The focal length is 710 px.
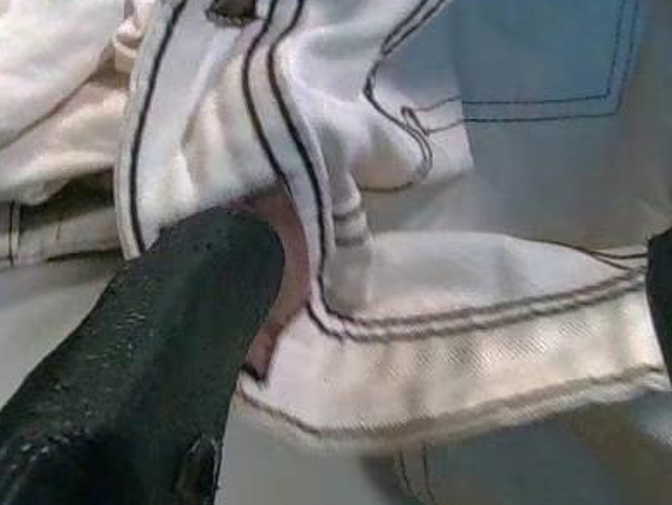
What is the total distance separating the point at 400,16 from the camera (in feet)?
0.52

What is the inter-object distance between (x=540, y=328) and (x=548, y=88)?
136 millimetres

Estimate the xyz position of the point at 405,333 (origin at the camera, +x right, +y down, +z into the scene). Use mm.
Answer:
(15, 17, 149)

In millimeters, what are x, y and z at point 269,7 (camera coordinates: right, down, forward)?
(-14, -50, 141)

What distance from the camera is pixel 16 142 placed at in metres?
0.27

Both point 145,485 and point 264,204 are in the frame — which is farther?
point 264,204

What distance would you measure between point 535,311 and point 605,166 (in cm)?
13.1

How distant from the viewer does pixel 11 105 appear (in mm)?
267

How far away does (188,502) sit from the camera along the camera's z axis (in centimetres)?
7.3

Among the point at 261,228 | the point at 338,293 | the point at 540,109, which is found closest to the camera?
the point at 261,228

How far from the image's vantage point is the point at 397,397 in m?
0.14

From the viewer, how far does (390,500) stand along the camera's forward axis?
19.7cm

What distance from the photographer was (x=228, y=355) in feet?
0.28

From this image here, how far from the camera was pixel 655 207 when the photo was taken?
25.6 cm

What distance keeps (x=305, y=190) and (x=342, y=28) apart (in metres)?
0.04

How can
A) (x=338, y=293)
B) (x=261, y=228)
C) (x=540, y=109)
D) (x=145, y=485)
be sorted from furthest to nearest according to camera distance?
(x=540, y=109) > (x=338, y=293) > (x=261, y=228) > (x=145, y=485)

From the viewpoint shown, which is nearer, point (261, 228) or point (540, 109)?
point (261, 228)

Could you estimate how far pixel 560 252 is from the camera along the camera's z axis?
16.0cm

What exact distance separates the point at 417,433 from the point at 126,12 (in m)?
0.23

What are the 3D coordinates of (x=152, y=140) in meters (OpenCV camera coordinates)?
(-0.033, -0.020, 0.127)

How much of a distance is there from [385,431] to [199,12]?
0.09m

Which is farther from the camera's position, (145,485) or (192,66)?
(192,66)

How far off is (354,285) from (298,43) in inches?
2.04
